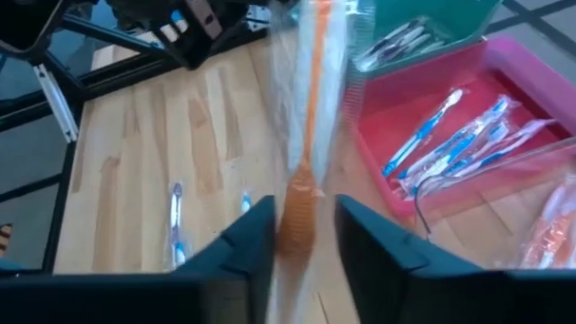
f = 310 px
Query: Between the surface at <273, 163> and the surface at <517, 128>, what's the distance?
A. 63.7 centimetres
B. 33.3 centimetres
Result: B. 33.3 centimetres
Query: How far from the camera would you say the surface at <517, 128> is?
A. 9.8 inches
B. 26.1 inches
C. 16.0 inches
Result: C. 16.0 inches
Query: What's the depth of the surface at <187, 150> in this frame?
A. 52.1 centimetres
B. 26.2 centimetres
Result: A. 52.1 centimetres
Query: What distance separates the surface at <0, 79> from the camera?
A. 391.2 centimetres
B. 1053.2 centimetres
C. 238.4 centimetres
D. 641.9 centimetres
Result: C. 238.4 centimetres
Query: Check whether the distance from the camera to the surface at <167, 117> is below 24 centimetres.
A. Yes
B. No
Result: B. No
